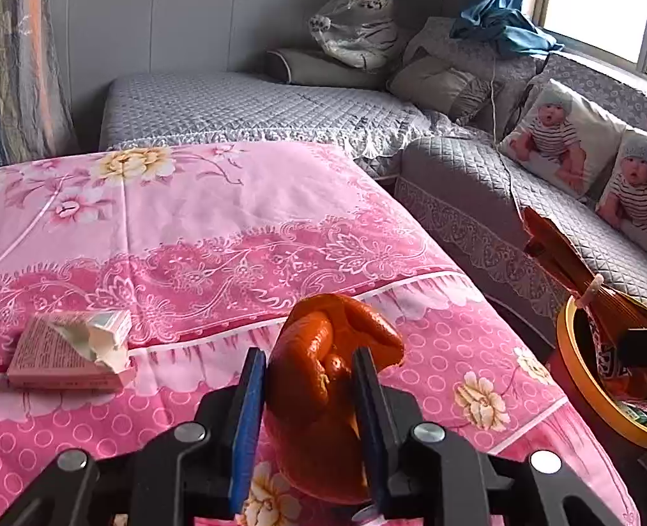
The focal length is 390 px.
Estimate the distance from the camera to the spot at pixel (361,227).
approx. 447 millimeters
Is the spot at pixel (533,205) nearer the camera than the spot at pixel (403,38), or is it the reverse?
the spot at pixel (533,205)
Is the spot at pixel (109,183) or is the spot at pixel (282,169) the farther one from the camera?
the spot at pixel (282,169)
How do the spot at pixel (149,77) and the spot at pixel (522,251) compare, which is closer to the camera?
the spot at pixel (522,251)
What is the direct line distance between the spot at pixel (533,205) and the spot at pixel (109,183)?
approx. 975 millimeters
